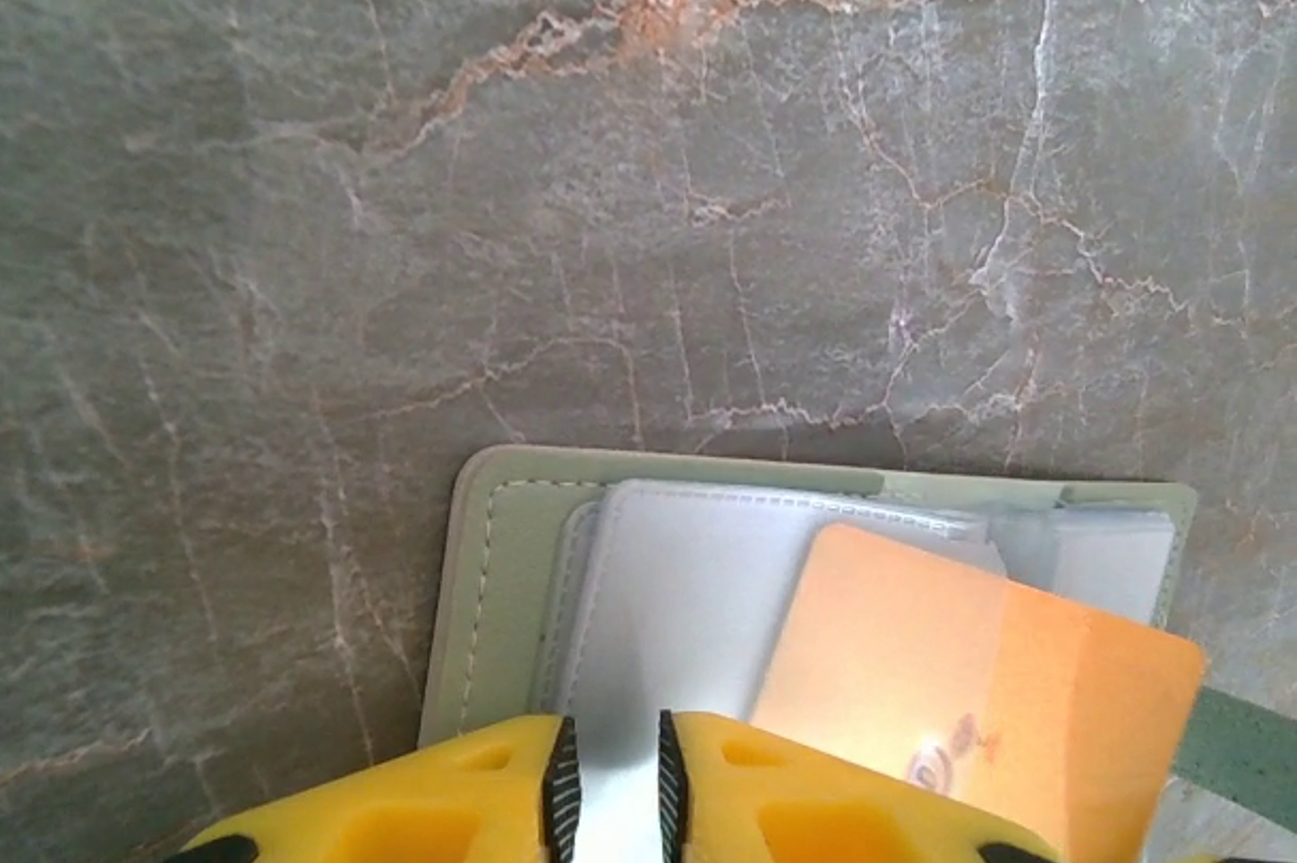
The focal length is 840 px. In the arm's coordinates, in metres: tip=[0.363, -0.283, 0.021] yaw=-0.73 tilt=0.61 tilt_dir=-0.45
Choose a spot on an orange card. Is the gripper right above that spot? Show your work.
Orange card: at (1013, 699)
Spot straight below the gripper: (587, 726)
Error right in the image ≈ 0.057 m
Error up in the image ≈ -0.008 m, ignoring height (the point only appears above the landing spot because of the viewpoint)
Image right, in the arm's axes = (cos(yaw), sin(yaw)) = (cos(-0.73), sin(-0.73)) = (0.745, -0.667)
Image up, in the arm's axes = (-sin(yaw), cos(yaw)) = (0.667, 0.745)
Move = error right × image right + error up × image up = 0.057 × (0.745, -0.667) + (-0.008) × (0.667, 0.745) = (0.037, -0.044) m
New position = tip + move = (0.363, -0.283) + (0.037, -0.044) = (0.400, -0.327) m
Distance to move = √(0.037² + (-0.044)²) = 0.057 m
Lined up (within 0.02 m)? 0.057 ≥ 0.02, so no
